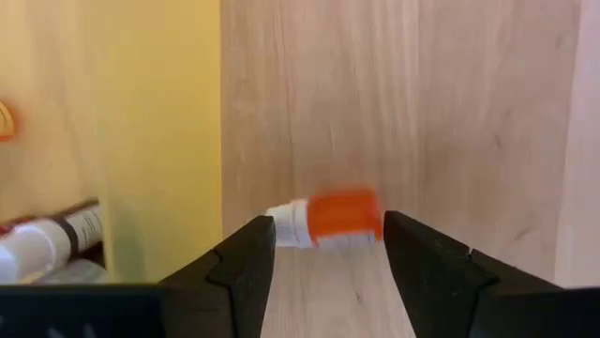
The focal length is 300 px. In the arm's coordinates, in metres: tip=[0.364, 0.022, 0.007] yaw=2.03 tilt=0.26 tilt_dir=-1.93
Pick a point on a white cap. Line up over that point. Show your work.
White cap: at (288, 224)
Spot straight below the gripper: (330, 221)
Gap right in the picture ≈ -0.015 m
Gap up in the picture ≈ -0.001 m
Picture right, in the arm's axes = (cos(yaw), sin(yaw)) = (cos(2.03), sin(2.03)) = (-0.443, 0.896)
Picture up, in the arm's axes = (-sin(yaw), cos(yaw)) = (-0.896, -0.443)
Move = gap right · picture right + gap up · picture up = -0.015 · (-0.443, 0.896) + (-0.001) · (-0.896, -0.443) = (0.008, -0.013) m
Goal = tip + move = (0.364, 0.022) + (0.008, -0.013) = (0.372, 0.009) m
Distance to move = √(0.008² + (-0.013)²) = 0.015 m
Already lined up (within 0.02 m)? 0.015 < 0.02, so yes
